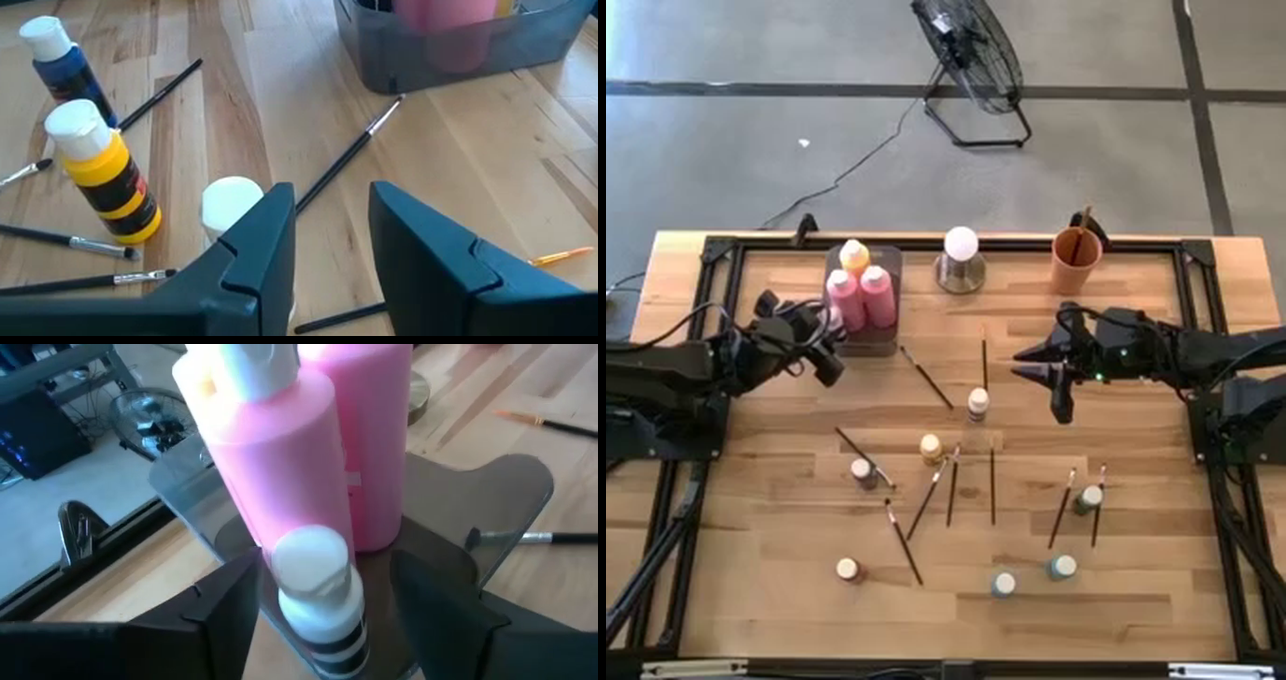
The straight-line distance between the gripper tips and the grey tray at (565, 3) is thirty centimetres.
